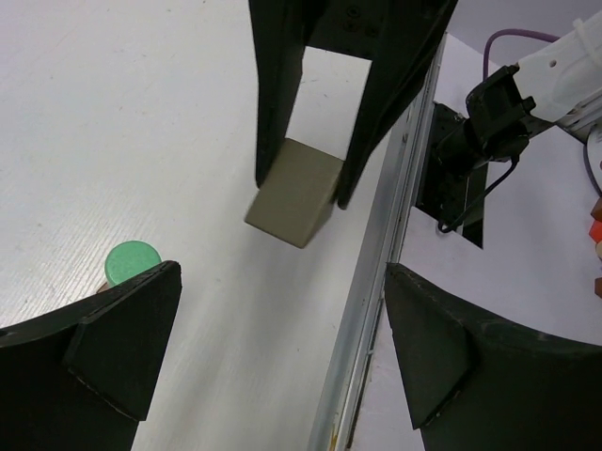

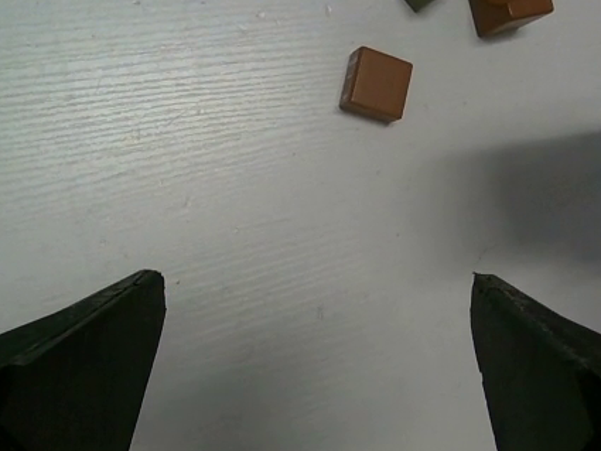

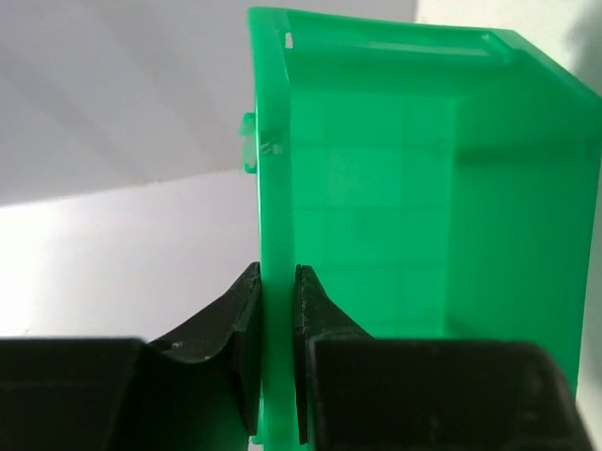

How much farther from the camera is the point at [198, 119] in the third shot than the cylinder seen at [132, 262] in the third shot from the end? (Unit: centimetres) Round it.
45 cm

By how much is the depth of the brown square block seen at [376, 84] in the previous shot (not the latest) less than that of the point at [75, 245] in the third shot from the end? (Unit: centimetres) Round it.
4 cm

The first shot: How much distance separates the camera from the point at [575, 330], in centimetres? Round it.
about 52 cm

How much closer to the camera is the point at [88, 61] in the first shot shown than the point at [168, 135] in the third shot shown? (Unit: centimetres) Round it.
31 cm

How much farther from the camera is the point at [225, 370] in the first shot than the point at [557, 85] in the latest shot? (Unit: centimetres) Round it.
18 cm

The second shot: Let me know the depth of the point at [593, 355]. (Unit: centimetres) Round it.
about 9 cm

